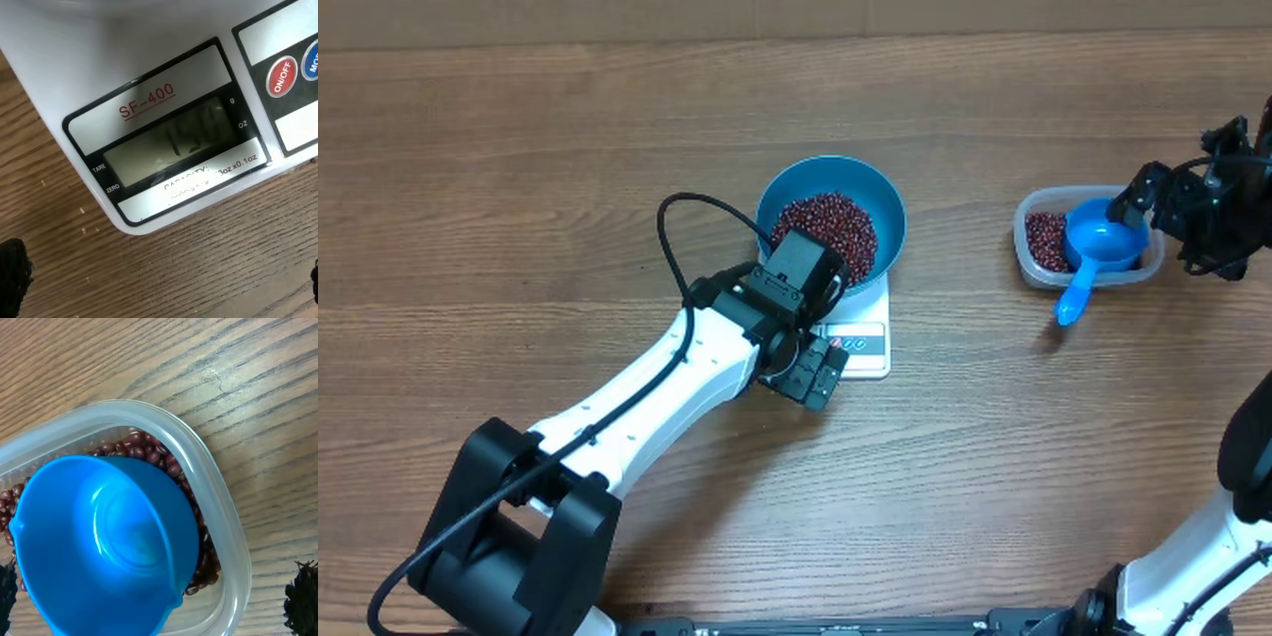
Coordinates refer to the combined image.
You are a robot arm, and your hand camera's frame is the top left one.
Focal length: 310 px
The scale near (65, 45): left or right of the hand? left
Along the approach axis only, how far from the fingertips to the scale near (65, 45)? around 1.8 inches
